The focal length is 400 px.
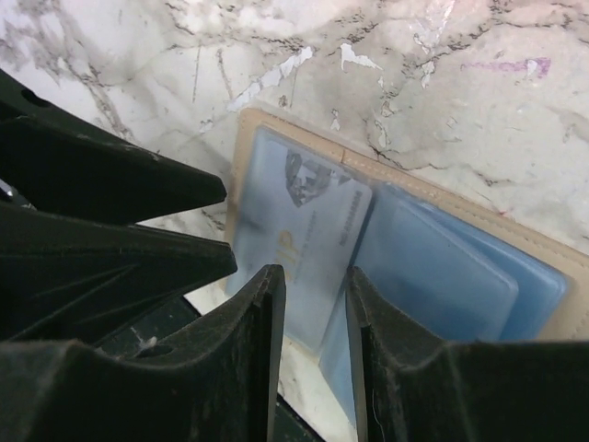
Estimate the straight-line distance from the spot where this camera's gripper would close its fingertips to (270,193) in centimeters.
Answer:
5.4

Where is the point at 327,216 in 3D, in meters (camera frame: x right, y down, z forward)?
(0.014, -0.002, 0.168)

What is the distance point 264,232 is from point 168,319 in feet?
0.413

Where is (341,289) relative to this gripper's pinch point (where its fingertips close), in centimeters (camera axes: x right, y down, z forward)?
(1.3, 1.0, 2.4)

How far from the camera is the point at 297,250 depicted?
18.4 centimetres

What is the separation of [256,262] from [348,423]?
9.1 centimetres

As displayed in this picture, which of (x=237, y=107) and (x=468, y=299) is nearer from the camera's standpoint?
(x=468, y=299)

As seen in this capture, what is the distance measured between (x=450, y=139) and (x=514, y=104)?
2.3cm

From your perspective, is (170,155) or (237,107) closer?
(237,107)

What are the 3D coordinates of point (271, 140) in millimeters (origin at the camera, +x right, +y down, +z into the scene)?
(-10, -36, 182)

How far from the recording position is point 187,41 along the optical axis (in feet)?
0.718

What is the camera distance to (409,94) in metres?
0.141

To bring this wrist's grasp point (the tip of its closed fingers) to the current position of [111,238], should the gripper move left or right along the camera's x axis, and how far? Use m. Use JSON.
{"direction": "left", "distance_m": 0.067}

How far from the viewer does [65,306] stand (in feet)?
0.465

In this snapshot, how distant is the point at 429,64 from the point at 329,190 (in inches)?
2.37

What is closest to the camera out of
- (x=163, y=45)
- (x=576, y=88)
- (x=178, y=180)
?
(x=576, y=88)

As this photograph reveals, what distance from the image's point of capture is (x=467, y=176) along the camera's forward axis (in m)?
0.132

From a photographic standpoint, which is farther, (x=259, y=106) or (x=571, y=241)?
(x=259, y=106)

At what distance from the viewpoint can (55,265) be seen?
131 mm

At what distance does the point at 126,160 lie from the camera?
167 millimetres

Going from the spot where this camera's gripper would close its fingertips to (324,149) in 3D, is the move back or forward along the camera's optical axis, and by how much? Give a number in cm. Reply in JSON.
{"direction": "forward", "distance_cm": 2.2}

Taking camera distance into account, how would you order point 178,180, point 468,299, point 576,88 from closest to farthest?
1. point 576,88
2. point 468,299
3. point 178,180

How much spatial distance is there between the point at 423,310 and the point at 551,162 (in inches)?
2.59

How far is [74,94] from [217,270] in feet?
0.794

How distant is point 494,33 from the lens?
0.119 m

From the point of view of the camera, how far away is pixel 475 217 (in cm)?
13.3

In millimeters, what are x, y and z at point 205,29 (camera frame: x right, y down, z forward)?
(-45, -97, 207)
